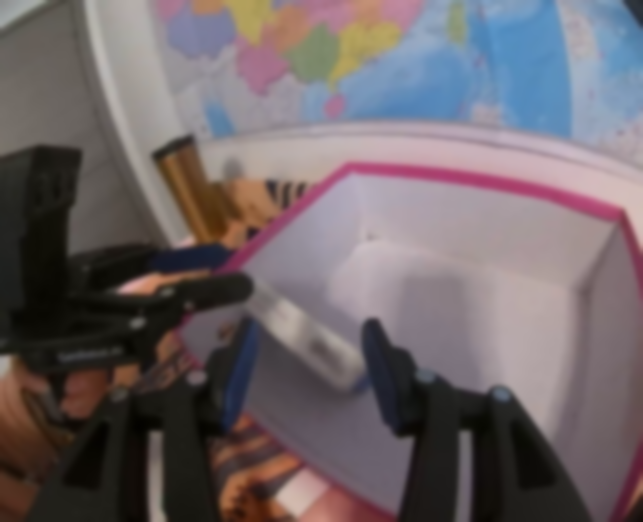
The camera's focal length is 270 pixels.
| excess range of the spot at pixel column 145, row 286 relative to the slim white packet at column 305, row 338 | 215 mm. |
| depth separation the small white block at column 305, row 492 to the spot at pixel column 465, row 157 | 111 mm. |
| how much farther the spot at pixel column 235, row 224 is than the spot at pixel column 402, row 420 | 418 mm. |
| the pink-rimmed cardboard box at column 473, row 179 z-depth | 201 mm. |
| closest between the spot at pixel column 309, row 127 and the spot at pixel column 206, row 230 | The spot at pixel column 309, row 127. |
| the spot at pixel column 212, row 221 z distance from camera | 441 mm. |
